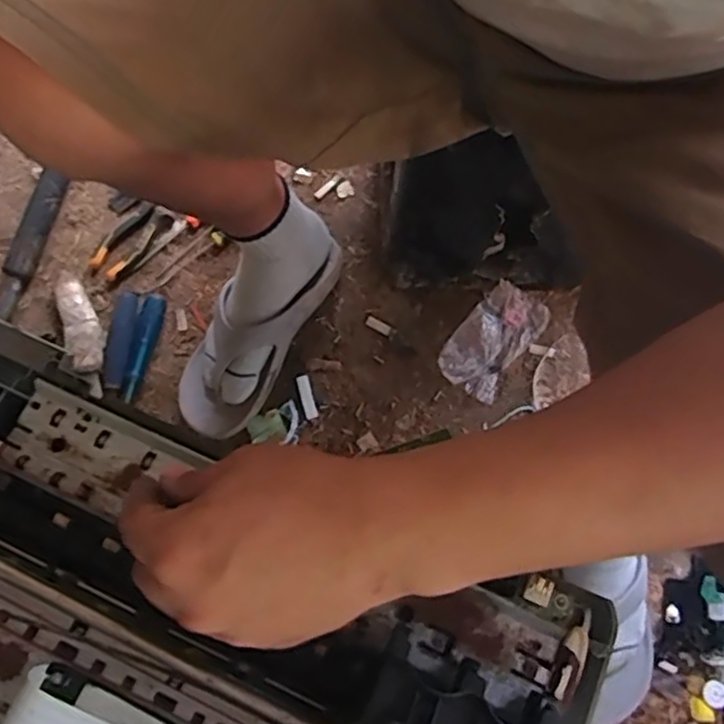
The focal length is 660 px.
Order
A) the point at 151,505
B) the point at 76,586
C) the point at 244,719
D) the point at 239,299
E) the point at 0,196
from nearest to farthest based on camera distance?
the point at 151,505 → the point at 244,719 → the point at 76,586 → the point at 239,299 → the point at 0,196

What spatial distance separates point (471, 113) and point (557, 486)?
339mm

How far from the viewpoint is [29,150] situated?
354mm

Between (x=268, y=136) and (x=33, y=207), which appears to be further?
(x=33, y=207)

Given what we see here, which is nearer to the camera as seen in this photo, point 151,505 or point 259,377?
point 151,505

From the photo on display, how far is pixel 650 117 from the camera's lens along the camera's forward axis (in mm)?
351

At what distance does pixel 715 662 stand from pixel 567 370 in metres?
0.34

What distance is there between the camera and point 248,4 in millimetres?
345

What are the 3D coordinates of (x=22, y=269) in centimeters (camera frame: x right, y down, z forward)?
(-40.4, -11.0, 78.3)

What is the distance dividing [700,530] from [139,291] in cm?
71.9

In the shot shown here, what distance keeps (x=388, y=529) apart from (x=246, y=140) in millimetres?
256

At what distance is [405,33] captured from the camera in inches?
15.56

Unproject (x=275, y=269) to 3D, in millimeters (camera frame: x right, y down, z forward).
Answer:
(-92, -98, 701)

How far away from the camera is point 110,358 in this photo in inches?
30.61

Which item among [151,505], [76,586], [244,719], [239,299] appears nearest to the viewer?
[151,505]

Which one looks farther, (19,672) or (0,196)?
(0,196)

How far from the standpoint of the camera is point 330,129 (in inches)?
17.01

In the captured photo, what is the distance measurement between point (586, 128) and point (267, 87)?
0.18 meters

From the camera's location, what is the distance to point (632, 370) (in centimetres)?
25.3

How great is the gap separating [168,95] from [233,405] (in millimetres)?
451

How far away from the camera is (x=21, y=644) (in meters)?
0.32

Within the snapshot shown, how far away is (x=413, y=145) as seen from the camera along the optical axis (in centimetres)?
48.5

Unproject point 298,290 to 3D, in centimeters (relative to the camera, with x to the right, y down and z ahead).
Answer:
(-7.2, -8.1, 74.5)
